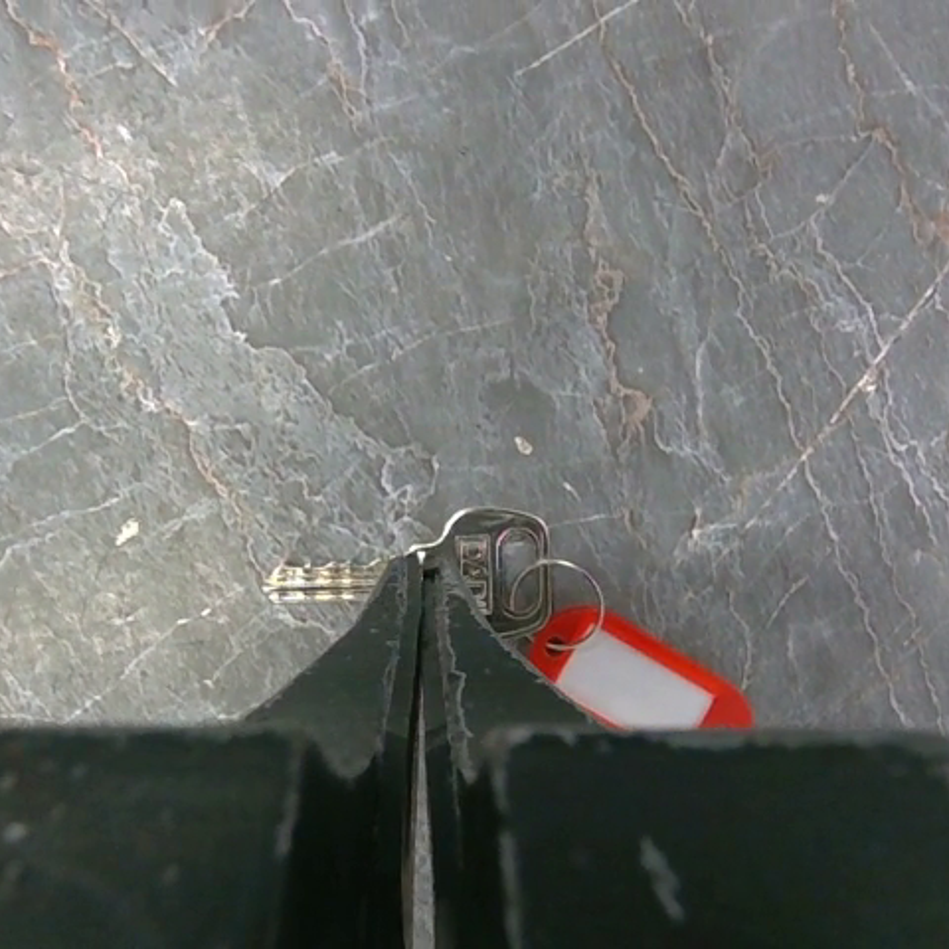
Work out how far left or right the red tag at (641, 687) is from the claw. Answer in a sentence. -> To line the gripper up with the red tag at (641, 687), it needs to move 41 millimeters right.
